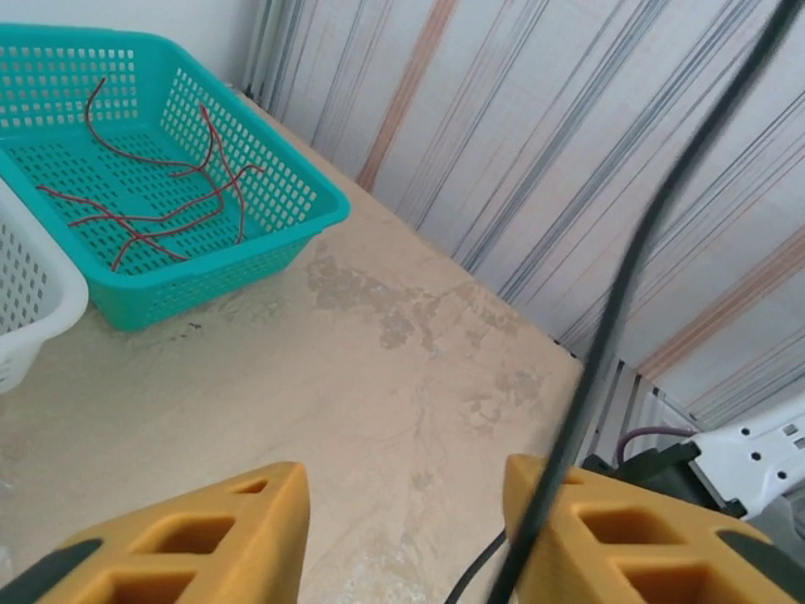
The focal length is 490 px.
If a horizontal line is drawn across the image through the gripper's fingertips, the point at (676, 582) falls below it.
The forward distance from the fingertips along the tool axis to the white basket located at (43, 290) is 22.6 cm.
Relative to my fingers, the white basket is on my left.
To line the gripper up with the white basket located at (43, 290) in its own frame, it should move 24.2 cm left and 6.6 cm down.
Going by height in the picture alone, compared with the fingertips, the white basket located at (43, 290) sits higher.
